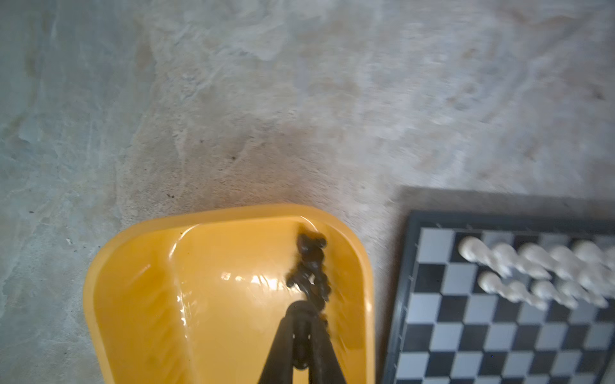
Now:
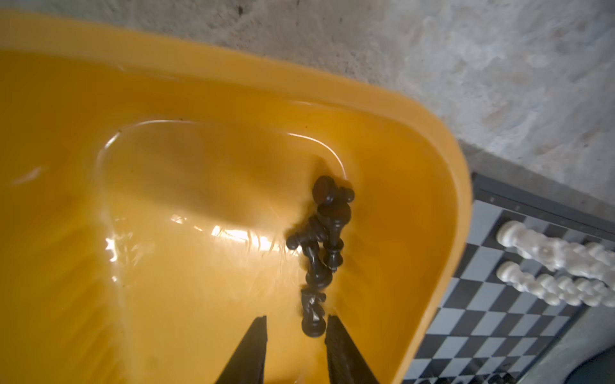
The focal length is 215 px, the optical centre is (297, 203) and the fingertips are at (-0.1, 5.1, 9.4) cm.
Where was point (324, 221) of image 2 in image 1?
[306, 264]
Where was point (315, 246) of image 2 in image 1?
[307, 282]
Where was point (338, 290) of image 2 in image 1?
[333, 314]
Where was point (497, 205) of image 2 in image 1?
[449, 228]
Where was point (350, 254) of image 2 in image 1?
[334, 286]
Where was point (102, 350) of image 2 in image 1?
[178, 373]
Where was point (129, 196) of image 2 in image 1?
[186, 267]
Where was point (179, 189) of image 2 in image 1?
[213, 259]
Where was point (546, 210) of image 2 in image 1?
[502, 223]
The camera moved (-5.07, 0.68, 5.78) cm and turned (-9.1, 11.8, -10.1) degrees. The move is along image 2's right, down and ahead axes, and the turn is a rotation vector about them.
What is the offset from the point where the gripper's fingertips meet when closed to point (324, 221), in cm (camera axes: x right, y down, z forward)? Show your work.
Match in image 1: (306, 264)
Lens distortion: small
Corrected for the turn = (306, 264) rotated by (9.1, -11.8, 10.1) degrees = (254, 226)
Shift in x = 254 - 324 = -70 px
Pixels from centre = 254 - 297 = -43 px
Depth = (focal length * move right - pixels from centre * move ahead) / shift = (215 * (-5.07) - (-43) * 5.78) / (-70) = (-1090.05 - (-248.54)) / (-70) = -841.51 / (-70) = 12.0 cm
Right of the camera = (x - centre x) * depth / focal length = (324 - 297) * 12.0 / 215 = 1.5 cm
Down from the camera = (y - centre y) * depth / focal length = (221 - 203) * 12.0 / 215 = 1.0 cm
From the fingertips = (right, down, depth) - fingertips = (1.5, 1.0, 12.0) - (-0.1, 5.1, 9.4) = (1.6, -4.1, 2.6) cm
Would closing now pinch that exact spot? no
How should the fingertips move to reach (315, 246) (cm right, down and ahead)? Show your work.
Match in image 1: (307, 282)
Lens distortion: small
Corrected for the turn = (307, 282) rotated by (9.1, -11.8, 10.1) degrees = (252, 243)
Shift in x = 252 - 315 = -63 px
Pixels from centre = 252 - 297 = -45 px
Depth = (focal length * move right - pixels from centre * move ahead) / shift = (215 * (-5.07) - (-45) * 5.78) / (-63) = (-1090.05 - (-260.1)) / (-63) = -829.95 / (-63) = 13.2 cm
Right of the camera ~ 1.2 cm
Down from the camera ~ 2.4 cm
From the fingertips = (right, down, depth) - fingertips = (1.2, 2.4, 13.2) - (-0.1, 5.1, 9.4) = (1.3, -2.7, 3.8) cm
Would closing now pinch that exact spot? no
